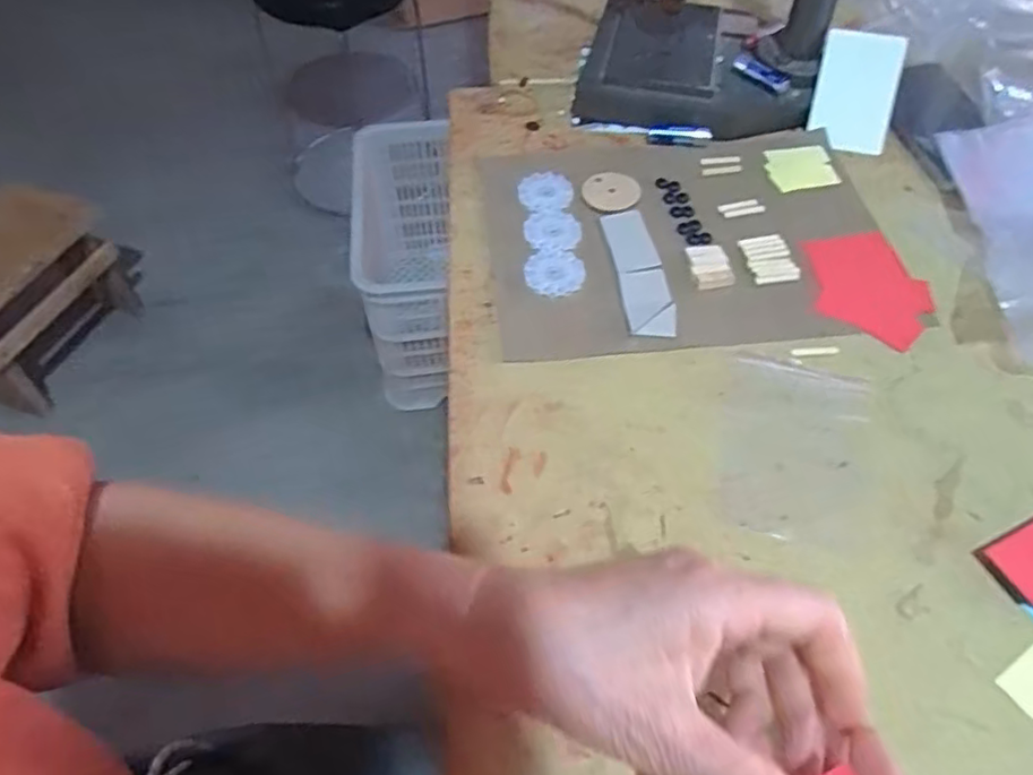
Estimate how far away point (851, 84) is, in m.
0.566
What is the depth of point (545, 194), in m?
0.524
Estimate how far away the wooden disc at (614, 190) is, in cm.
52.7
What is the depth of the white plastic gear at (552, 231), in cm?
50.0
